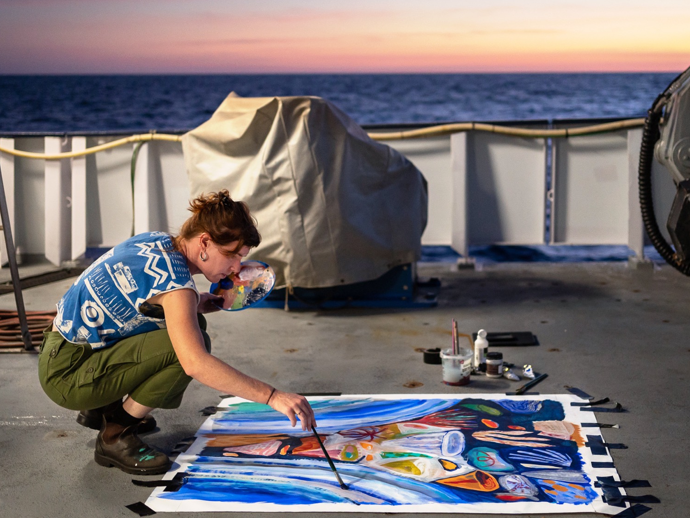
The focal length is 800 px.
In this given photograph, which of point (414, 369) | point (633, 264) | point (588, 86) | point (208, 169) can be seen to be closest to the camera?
point (414, 369)

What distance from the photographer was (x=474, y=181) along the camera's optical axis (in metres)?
6.98

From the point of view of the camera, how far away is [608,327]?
4899mm

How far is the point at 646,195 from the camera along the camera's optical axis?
450 cm

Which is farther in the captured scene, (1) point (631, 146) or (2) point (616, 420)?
(1) point (631, 146)

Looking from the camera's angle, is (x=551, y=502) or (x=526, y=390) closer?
(x=551, y=502)

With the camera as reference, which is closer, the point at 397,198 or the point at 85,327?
the point at 85,327

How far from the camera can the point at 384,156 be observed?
5360mm

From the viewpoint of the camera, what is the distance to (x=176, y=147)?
711cm

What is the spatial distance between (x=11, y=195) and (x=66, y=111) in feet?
145

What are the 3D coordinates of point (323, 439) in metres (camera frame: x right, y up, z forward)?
(-0.08, -0.74, 3.28)

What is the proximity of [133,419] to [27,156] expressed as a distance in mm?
4722

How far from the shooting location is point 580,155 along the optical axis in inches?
267

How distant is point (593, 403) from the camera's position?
11.9 ft

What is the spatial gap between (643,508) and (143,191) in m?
5.46

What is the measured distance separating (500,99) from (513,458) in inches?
2244

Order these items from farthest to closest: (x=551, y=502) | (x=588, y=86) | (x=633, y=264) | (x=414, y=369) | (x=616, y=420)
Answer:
(x=588, y=86) → (x=633, y=264) → (x=414, y=369) → (x=616, y=420) → (x=551, y=502)

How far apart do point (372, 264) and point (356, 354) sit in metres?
0.91

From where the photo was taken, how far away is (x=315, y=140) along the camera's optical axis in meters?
5.10

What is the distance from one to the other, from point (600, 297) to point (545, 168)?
1.60 metres

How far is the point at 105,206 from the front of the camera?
735 centimetres

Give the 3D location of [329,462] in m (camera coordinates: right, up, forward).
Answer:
(-0.05, -0.74, 2.93)

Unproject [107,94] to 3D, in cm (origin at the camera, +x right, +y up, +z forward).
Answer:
(-1815, 1260, 6199)
